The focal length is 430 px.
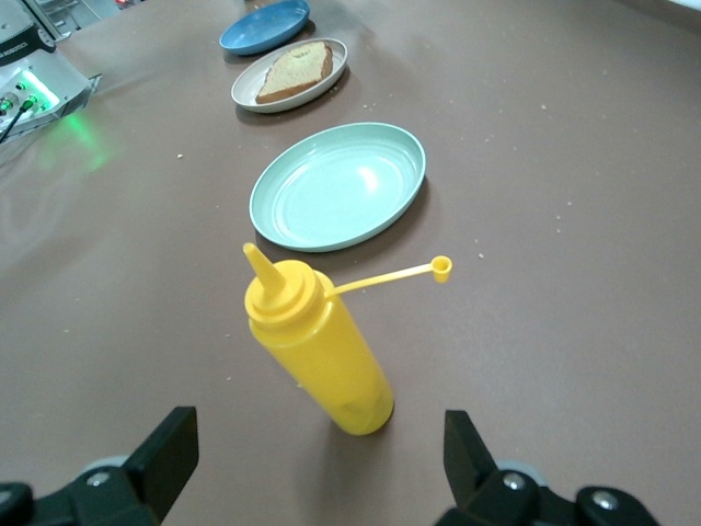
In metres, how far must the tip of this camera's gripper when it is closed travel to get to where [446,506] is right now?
0.146

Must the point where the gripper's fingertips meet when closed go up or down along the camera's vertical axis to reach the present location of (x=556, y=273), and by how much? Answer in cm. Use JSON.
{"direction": "up", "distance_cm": 5.3}

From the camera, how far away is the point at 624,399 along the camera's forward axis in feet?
0.875

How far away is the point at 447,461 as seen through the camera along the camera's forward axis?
14.3 cm

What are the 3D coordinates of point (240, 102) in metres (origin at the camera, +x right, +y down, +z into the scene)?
(-0.174, -0.250, 0.651)

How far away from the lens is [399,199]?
42.9 centimetres

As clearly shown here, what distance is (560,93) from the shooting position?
48.2 cm

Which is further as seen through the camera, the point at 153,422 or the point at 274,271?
the point at 153,422

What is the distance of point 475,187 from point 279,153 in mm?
277

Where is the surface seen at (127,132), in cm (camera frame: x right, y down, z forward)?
(-41.3, -24.3, 77.1)

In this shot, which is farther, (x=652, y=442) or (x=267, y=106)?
(x=267, y=106)

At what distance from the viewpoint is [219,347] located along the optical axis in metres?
0.389

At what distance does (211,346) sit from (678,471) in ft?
1.158

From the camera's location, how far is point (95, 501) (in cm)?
9.8

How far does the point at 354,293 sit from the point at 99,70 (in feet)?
3.576

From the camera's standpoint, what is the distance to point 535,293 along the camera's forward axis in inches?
13.07

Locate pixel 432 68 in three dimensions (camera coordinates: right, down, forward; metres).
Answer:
(0.113, -0.281, 0.603)

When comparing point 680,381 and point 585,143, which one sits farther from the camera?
point 585,143

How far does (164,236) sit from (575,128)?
48.7cm

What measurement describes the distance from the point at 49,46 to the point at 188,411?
111.9cm

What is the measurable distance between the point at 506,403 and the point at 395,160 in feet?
0.940

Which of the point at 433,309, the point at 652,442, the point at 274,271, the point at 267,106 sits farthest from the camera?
the point at 267,106

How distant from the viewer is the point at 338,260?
415 millimetres

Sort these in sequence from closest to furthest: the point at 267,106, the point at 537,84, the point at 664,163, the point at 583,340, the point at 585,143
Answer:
the point at 583,340, the point at 664,163, the point at 585,143, the point at 537,84, the point at 267,106

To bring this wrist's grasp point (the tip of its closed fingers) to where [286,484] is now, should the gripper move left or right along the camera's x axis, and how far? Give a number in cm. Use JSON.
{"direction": "left", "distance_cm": 3.6}

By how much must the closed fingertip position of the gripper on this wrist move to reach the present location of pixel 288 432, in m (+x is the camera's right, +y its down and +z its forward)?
(-0.038, 0.066, 0.153)

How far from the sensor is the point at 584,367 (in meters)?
0.286
